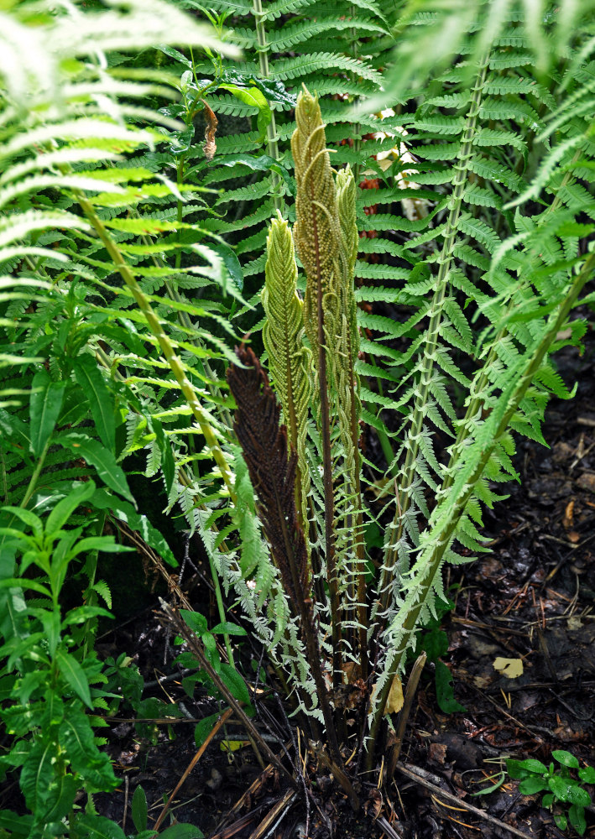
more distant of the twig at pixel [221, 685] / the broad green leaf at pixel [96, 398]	twig
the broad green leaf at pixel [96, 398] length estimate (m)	0.078
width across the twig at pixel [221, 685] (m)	0.008
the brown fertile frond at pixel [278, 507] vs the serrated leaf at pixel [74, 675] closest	serrated leaf
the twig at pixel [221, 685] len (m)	0.210
